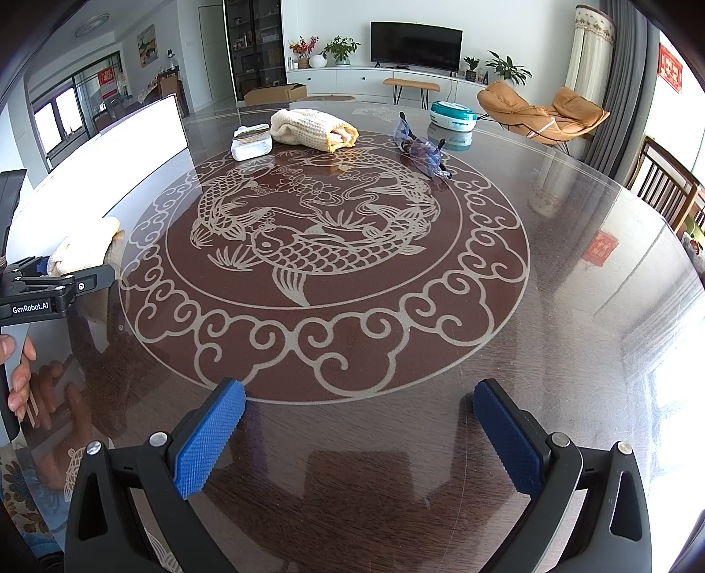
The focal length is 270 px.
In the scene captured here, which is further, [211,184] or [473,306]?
[211,184]

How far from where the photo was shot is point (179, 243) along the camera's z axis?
0.176 meters

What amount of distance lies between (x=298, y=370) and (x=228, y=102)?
14.915 feet

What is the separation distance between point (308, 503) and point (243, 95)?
12.631 ft

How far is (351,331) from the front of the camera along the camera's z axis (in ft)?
0.433

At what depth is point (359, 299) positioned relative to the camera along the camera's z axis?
143 mm

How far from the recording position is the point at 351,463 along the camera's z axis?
0.314ft

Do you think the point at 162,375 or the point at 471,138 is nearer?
the point at 162,375

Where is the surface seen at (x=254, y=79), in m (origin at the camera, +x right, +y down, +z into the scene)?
(-1.228, -2.683, 2.270)

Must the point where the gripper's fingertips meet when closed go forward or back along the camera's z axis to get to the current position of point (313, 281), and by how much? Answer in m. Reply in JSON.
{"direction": "forward", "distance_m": 0.021}

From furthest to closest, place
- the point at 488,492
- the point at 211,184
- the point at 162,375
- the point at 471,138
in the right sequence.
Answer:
the point at 471,138 → the point at 211,184 → the point at 162,375 → the point at 488,492

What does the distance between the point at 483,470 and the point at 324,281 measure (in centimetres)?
12.6

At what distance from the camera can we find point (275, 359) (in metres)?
0.123

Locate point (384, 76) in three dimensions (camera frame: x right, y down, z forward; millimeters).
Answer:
(263, -2149, 1919)

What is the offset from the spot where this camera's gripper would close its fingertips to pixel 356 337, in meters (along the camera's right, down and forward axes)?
(-0.001, -0.020, 0.001)

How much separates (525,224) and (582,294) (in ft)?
0.250

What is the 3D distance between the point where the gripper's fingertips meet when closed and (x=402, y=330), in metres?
0.031

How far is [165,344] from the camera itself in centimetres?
12.5

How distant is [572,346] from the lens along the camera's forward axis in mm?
123

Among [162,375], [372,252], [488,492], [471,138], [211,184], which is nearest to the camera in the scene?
[488,492]

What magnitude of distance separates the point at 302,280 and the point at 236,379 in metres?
0.066

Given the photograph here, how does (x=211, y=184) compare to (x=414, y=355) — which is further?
(x=211, y=184)

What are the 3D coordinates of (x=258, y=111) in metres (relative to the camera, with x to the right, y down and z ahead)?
(-0.196, -0.382, 0.419)

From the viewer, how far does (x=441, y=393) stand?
11.3 cm

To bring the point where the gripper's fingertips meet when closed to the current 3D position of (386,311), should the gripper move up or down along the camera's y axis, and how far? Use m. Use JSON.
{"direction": "up", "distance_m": 0.032}

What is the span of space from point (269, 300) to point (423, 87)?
8.224 ft

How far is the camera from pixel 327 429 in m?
0.104
